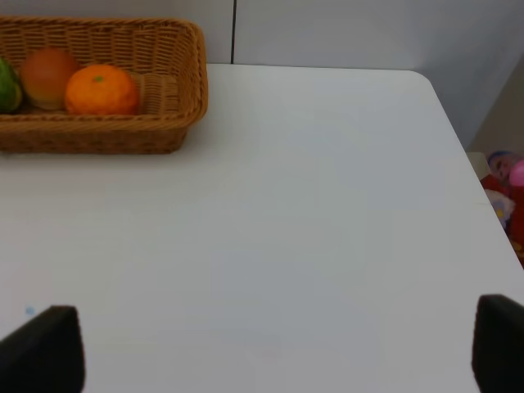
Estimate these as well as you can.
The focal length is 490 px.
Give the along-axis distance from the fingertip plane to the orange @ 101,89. about 40.6 centimetres
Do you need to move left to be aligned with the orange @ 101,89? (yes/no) yes
